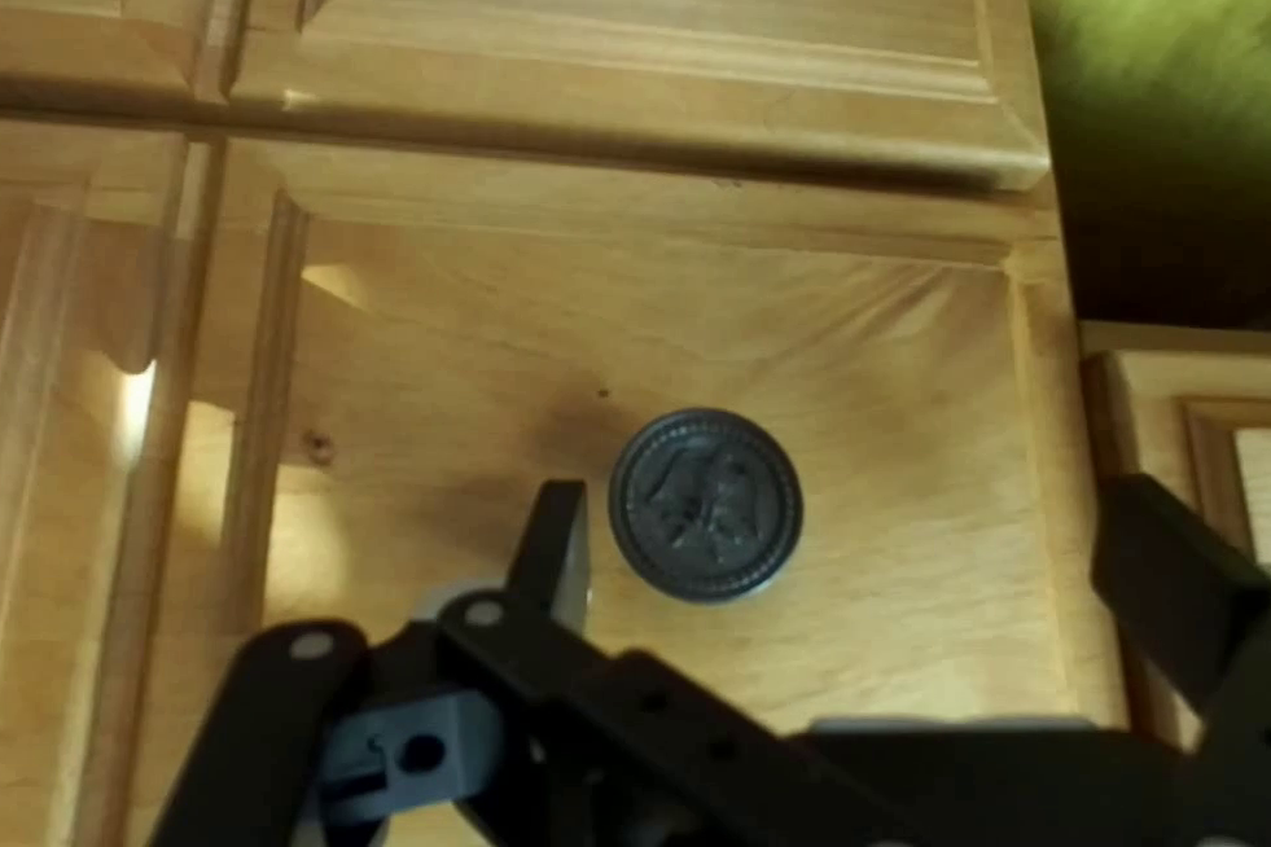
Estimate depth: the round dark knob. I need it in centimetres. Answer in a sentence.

The photo places the round dark knob at a depth of 14.9 cm.

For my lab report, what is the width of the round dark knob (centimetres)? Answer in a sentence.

To grasp the round dark knob, the gripper must open about 3.1 cm.

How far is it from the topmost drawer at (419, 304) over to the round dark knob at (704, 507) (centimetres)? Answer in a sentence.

The vector from the topmost drawer to the round dark knob has a length of 6.5 cm.

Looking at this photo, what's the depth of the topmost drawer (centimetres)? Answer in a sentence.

The z-distance from the camera to the topmost drawer is 17.1 cm.

